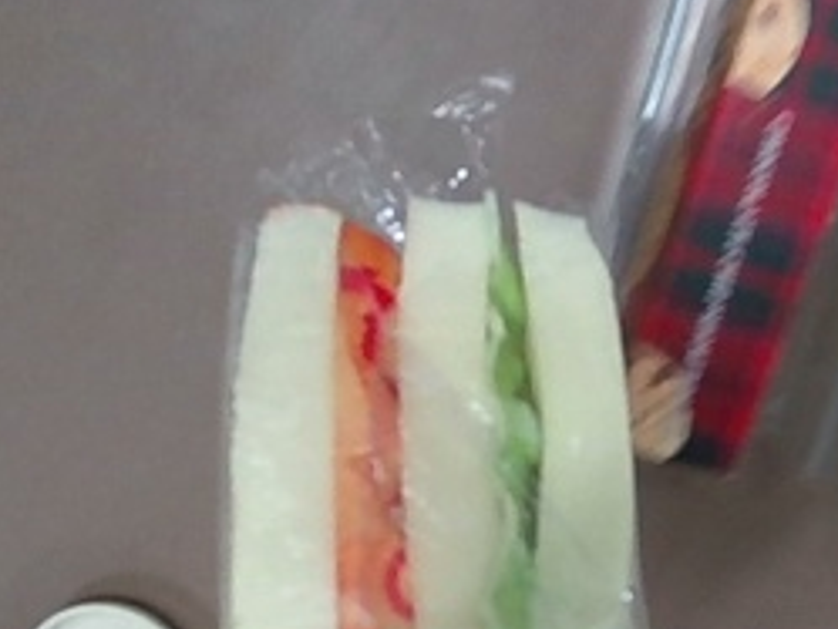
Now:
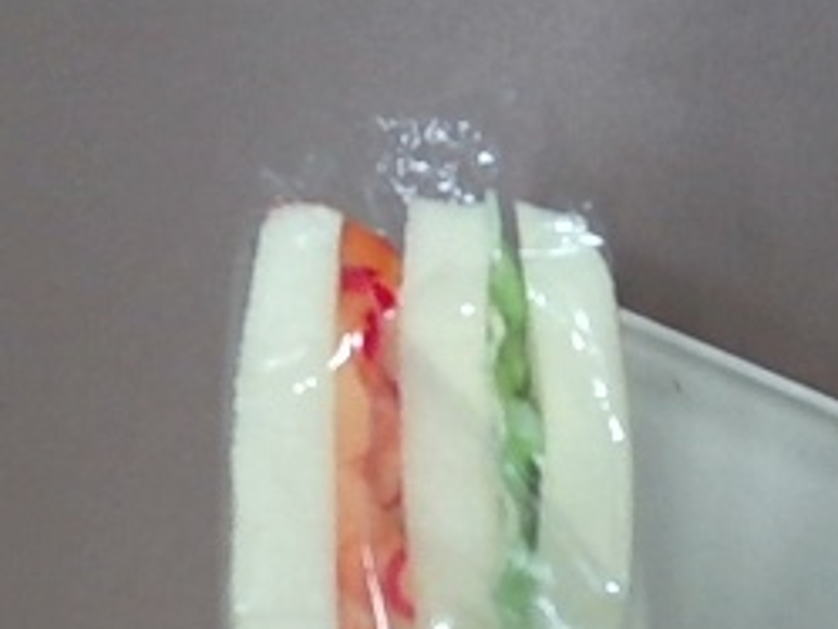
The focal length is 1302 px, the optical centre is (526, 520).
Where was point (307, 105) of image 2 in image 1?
[19, 428]
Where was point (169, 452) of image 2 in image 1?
out of view
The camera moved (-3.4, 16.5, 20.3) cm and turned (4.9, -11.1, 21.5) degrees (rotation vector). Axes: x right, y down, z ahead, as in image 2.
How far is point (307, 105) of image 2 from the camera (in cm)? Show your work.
Match in image 1: (19, 428)
Lens distortion: small
Corrected for the turn = (19, 428) rotated by (-4.9, 11.1, -21.5) degrees = (308, 676)
Shift in y = 676 - 105 = 571 px
Pixels from centre = 676 - 520 = 156 px
Depth = (focal length · move down - pixels from centre · move ahead) / shift = (1302 · 16.5 - 156 · 20.3) / 571 = (21483 - 3166.8) / 571 = 18316.2 / 571 = 32.1 cm
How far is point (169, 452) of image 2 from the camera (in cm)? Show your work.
Match in image 1: out of view, so can't triangulate
Depth by eye ≈ 34.7 cm
